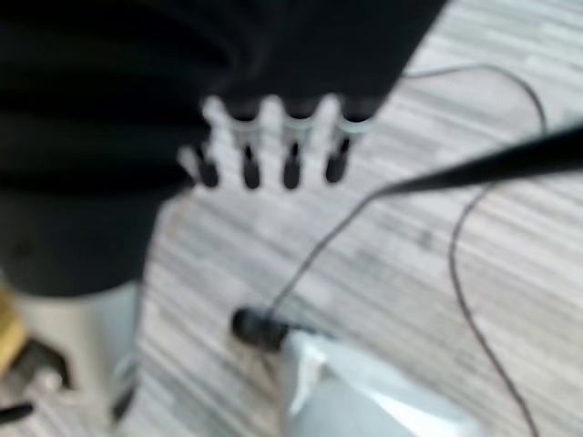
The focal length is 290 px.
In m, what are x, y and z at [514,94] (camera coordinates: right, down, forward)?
(0.533, -0.311, 0.648)

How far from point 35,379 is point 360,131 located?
0.806m

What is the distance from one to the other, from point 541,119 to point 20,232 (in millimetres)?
871

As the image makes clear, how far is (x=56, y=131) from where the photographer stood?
0.063 m

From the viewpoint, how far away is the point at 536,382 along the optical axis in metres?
0.469

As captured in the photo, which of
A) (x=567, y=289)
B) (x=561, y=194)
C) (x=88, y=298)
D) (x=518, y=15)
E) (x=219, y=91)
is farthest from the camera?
(x=518, y=15)

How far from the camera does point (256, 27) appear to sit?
0.063 meters

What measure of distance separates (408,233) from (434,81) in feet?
1.303

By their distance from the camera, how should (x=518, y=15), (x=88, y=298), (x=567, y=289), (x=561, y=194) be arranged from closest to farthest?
(x=88, y=298)
(x=567, y=289)
(x=561, y=194)
(x=518, y=15)

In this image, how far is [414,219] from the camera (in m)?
0.585

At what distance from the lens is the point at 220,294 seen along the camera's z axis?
60.8 centimetres

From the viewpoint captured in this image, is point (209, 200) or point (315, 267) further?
point (209, 200)

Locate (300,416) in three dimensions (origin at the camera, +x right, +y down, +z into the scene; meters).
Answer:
(0.015, 0.124, 0.193)

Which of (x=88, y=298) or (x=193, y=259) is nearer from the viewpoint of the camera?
(x=88, y=298)

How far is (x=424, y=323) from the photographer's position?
522mm

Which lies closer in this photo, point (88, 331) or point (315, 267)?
point (88, 331)

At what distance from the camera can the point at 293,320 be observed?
564 mm

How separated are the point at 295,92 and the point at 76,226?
2.93 inches

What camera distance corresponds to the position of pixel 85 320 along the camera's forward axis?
0.112 m

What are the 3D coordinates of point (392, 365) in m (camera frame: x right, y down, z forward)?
(0.201, 0.236, 0.508)

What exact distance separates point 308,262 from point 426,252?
23.0 cm

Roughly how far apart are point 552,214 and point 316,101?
678 mm

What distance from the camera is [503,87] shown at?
0.657 metres
